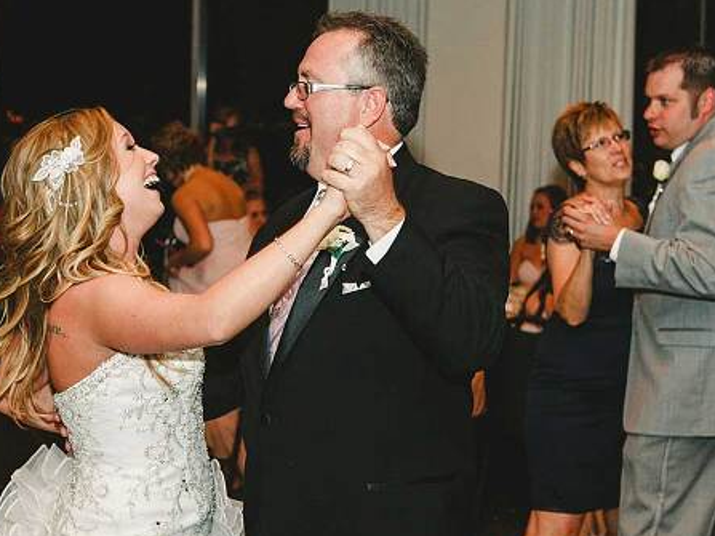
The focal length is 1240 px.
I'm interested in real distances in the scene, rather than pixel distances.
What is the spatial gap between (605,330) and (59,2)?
295 inches

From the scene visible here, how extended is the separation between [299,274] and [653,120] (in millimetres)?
1614

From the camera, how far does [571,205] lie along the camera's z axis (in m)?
3.37

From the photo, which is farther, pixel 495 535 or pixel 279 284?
pixel 495 535

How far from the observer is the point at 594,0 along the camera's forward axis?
7.88m

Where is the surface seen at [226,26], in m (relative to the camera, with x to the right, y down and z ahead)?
(-1.01, -1.87, 9.61)

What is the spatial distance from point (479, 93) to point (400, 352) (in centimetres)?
613

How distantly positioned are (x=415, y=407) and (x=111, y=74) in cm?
845

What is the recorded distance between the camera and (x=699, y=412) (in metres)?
3.13

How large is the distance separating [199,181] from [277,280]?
14.2 feet

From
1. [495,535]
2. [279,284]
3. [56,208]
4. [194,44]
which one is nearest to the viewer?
[279,284]

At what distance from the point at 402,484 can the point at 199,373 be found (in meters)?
0.49

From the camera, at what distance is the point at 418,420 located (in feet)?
6.83

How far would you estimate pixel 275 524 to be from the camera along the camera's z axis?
212cm

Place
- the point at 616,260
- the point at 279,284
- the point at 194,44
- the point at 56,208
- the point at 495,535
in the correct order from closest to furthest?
the point at 279,284, the point at 56,208, the point at 616,260, the point at 495,535, the point at 194,44

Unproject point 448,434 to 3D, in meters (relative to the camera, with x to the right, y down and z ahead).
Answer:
(0.16, 0.28, 2.12)

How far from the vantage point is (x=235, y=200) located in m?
6.13

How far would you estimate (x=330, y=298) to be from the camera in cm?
209

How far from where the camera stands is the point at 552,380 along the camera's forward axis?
358 centimetres

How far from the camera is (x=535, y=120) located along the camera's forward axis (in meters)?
7.97

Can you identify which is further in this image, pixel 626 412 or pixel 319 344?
pixel 626 412

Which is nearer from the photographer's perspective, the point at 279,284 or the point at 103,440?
the point at 279,284

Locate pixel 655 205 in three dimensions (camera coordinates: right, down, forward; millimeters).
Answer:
(815, -171, 3387)
